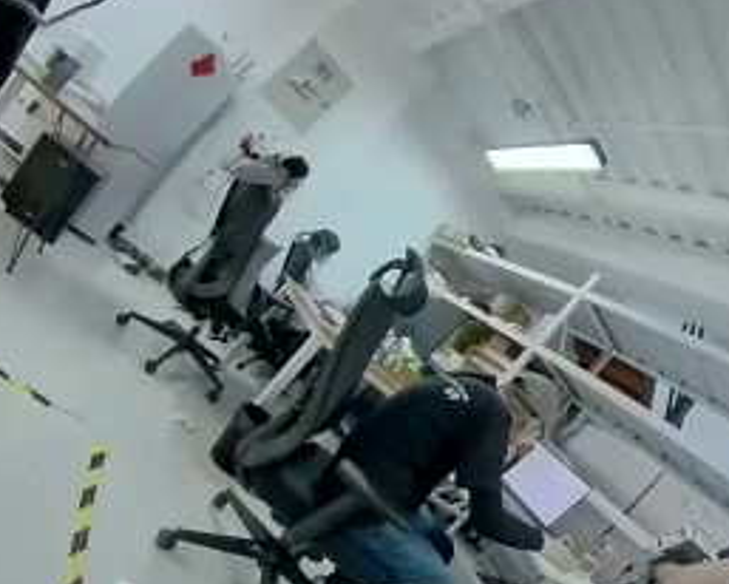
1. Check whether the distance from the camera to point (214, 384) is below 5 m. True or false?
true
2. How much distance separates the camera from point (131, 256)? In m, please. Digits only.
3.220
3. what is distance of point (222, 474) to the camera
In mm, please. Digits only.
1728
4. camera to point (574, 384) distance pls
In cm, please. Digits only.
237.3
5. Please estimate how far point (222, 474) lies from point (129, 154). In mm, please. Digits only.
2269
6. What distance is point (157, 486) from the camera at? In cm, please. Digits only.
136.4
